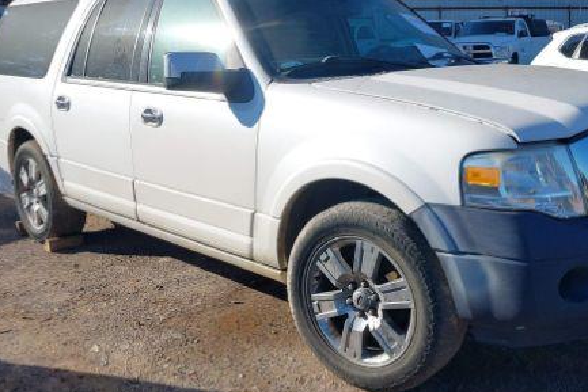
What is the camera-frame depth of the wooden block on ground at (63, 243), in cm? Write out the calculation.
Edges: (43, 246), (83, 241)
Physical size across the view ≈ 30.2 cm
Size in pixels = √((83 - 43)² + (246 - 241)²) = 40 px
Focal length ≈ 770 px
Depth = focal length × physical size / size in pixels = 770 × 30.2 / 40 = 581.4 cm
